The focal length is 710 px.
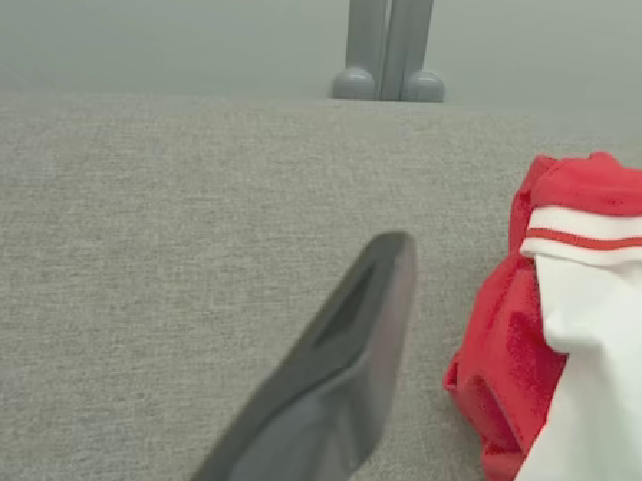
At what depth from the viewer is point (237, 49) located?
66.6cm

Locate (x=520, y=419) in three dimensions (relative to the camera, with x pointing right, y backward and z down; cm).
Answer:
(5.0, -17.4, 4.6)

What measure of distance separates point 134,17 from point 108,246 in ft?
1.375

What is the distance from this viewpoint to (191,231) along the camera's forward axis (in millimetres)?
286

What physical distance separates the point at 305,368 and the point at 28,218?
231 millimetres

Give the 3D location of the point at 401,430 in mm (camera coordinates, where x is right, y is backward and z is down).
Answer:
(24, -217, 58)

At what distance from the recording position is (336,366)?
3.18 inches

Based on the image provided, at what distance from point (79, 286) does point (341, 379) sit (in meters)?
0.199

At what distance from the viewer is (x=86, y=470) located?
0.691 ft

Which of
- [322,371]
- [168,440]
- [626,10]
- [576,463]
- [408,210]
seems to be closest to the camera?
[322,371]

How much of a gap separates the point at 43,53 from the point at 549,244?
0.573 m

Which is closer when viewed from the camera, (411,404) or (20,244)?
(411,404)

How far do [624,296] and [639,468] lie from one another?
0.146ft

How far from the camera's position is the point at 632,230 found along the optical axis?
0.182 m

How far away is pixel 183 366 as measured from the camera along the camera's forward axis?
236 mm

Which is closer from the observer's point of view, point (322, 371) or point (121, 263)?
point (322, 371)

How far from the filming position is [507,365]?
181 millimetres

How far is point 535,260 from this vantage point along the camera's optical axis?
0.189 m

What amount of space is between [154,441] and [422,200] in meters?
0.148

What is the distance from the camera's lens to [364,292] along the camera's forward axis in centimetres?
9.4

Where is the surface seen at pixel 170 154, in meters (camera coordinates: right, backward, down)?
(-0.062, -0.331, -0.038)

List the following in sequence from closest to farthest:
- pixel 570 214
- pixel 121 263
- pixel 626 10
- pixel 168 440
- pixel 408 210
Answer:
pixel 570 214 < pixel 168 440 < pixel 121 263 < pixel 408 210 < pixel 626 10

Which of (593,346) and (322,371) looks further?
(593,346)
